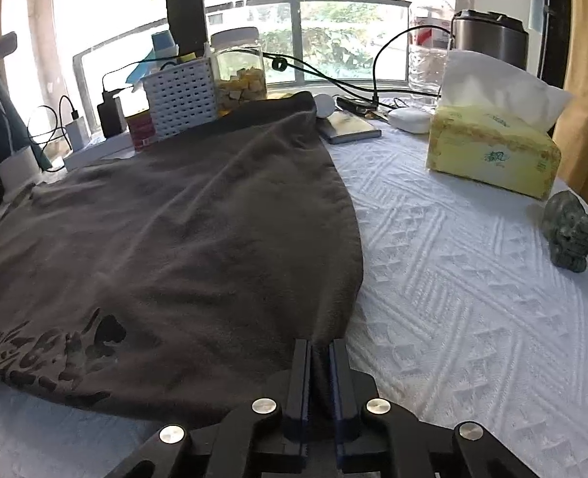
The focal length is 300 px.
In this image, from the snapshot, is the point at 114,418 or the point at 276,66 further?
the point at 276,66

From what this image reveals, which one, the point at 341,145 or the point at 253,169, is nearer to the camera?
the point at 253,169

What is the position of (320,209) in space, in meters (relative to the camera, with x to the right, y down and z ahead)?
(0.018, -0.020, 0.202)

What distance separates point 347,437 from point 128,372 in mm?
104

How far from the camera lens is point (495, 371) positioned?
103 millimetres

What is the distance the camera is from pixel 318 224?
0.620 ft

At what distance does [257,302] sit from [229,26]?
1.98 meters

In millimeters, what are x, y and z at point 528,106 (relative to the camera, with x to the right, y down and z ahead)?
(190, -118, 176)

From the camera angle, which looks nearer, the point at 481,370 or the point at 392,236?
the point at 481,370

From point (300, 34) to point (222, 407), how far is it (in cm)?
202.3

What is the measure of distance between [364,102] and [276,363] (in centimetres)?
38.6

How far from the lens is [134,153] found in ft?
1.36

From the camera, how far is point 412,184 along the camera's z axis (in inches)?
9.04

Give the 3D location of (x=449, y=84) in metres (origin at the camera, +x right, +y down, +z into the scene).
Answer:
(0.132, -0.140, 0.214)

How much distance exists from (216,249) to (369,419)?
12.7cm

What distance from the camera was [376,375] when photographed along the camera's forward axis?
114 mm

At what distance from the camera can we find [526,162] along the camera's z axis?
0.18 metres

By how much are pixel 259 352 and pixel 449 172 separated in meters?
0.21

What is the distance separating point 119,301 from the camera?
0.483ft

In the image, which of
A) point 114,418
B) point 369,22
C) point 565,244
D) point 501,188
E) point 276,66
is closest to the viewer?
point 114,418

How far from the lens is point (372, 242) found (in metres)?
0.18

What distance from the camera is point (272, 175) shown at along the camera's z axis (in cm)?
23.4

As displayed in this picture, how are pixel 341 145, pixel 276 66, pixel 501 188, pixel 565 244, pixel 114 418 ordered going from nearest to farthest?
pixel 114 418
pixel 565 244
pixel 501 188
pixel 341 145
pixel 276 66
